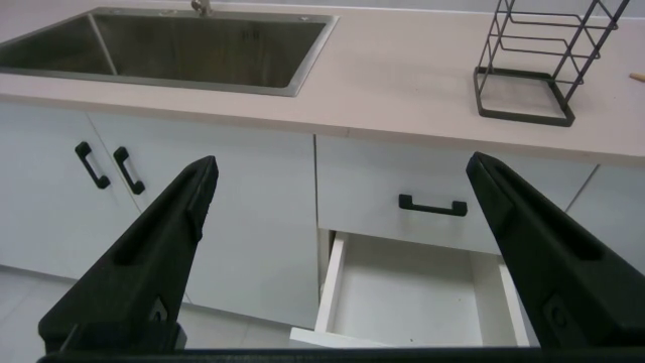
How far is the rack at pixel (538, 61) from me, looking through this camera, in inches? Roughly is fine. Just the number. 25
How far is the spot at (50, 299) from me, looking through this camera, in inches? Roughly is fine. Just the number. 41
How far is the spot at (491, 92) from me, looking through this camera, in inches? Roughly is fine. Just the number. 20
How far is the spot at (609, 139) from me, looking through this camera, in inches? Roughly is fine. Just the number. 17
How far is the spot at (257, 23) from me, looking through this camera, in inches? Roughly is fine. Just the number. 32
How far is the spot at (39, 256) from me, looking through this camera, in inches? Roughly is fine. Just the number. 37
